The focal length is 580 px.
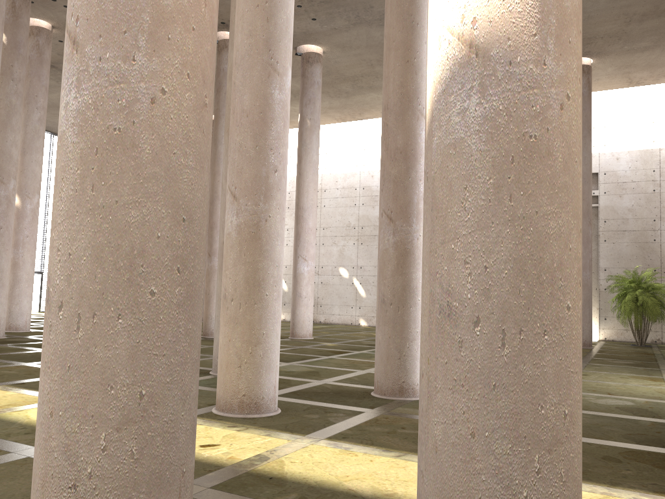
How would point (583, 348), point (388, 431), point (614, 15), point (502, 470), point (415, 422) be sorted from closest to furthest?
point (502, 470) → point (388, 431) → point (415, 422) → point (614, 15) → point (583, 348)

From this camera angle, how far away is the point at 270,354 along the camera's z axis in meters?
7.33

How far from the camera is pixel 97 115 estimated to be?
280cm

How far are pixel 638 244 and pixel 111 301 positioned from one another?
2587 cm

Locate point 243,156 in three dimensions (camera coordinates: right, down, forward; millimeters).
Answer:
(-1141, -1200, 7415)

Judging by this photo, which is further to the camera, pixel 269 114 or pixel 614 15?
pixel 614 15

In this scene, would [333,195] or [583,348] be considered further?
[333,195]

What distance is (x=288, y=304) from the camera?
32.3 meters

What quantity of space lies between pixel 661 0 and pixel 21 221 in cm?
2103

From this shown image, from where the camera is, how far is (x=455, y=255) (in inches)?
108

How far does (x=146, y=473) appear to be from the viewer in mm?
2745

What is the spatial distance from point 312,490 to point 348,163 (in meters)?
27.5

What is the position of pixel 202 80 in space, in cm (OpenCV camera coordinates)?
(-69, -90, 308)

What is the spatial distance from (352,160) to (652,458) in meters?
26.4

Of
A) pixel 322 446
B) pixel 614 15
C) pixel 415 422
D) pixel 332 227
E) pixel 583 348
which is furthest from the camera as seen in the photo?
pixel 332 227

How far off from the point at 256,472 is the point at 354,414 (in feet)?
8.91

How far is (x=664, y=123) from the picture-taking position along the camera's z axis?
24.4 meters

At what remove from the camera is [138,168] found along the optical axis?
2799mm

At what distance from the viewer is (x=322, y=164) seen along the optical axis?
32020mm

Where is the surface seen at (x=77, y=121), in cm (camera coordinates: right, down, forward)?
(-125, -63, 283)

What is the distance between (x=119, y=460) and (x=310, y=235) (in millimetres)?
17713

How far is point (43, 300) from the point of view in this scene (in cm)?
3315

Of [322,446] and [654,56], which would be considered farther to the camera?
[654,56]
